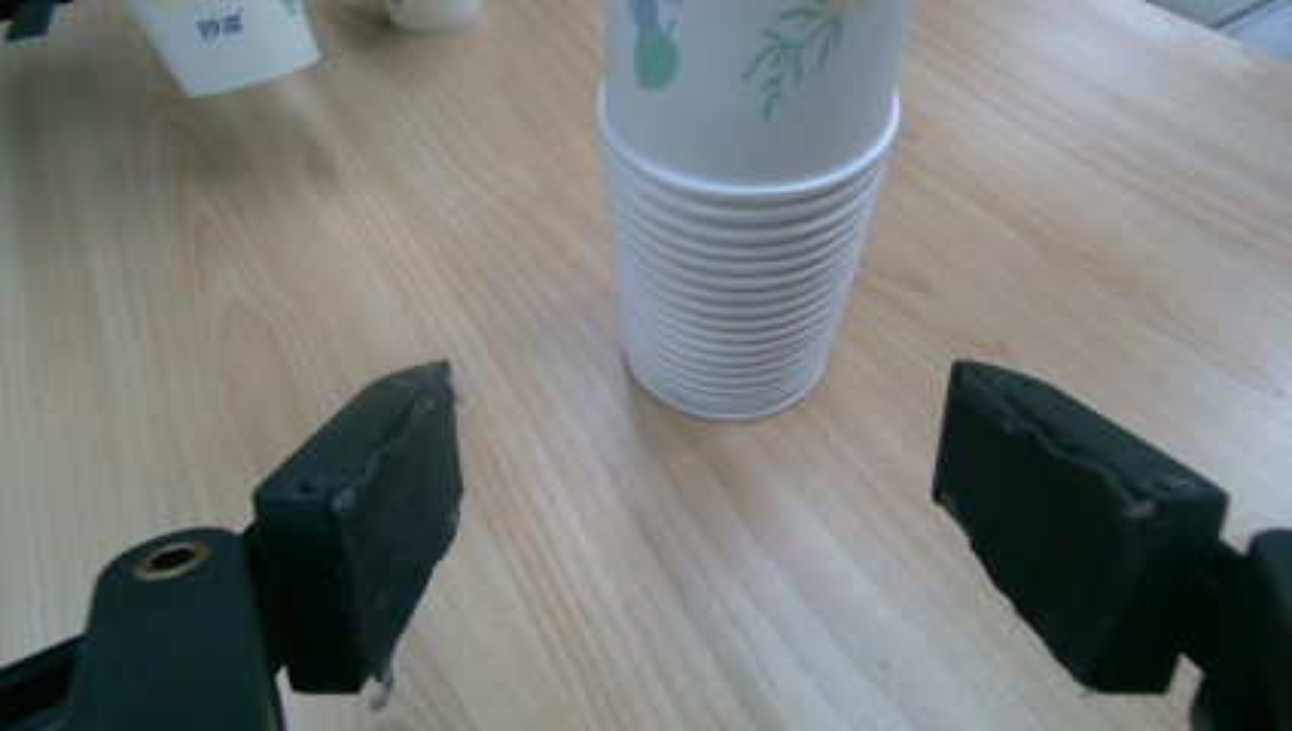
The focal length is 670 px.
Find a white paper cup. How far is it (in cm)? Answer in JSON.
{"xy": [230, 44], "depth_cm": 23.8}
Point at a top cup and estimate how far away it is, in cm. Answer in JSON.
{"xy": [751, 83], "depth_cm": 12.4}
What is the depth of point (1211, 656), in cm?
6.3
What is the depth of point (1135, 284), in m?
0.243
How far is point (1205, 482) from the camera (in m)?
0.063
